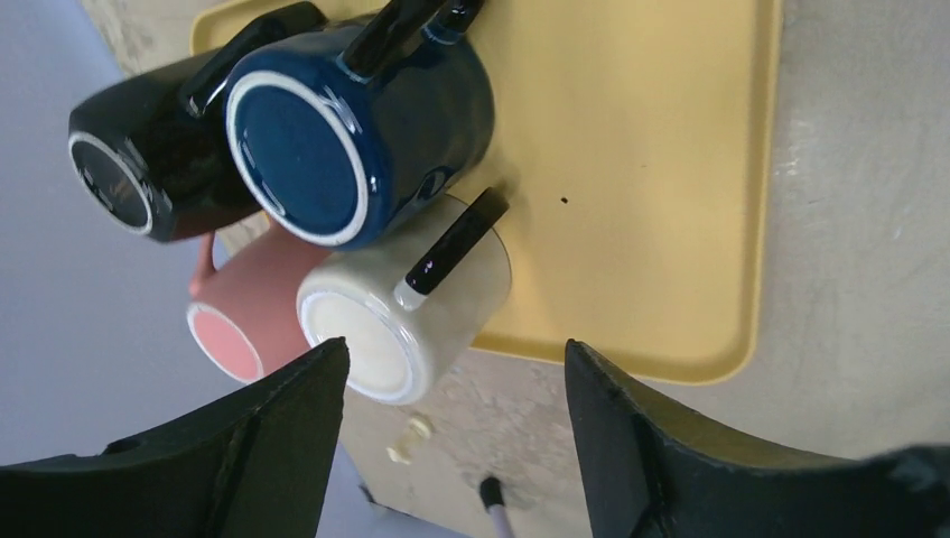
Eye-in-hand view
1. from the fingertips, is the pink mug at column 242, row 308 under 0.07m away
Return a boolean.
false
2. Sideways adjustment for the white mug at column 407, row 294? [metres] Digits only. Use signs: + is right.
-0.024
3. Looking at this photo, what's the depth of the yellow tray at column 634, row 81? [metres] Digits only.
0.193
4. What is the fingertip distance to the black handle at column 486, row 210? [metres] Digits only.
0.095
5. What's the approach distance from the fingertips to the dark blue mug at column 361, row 112? [metres] Digits only.
0.068
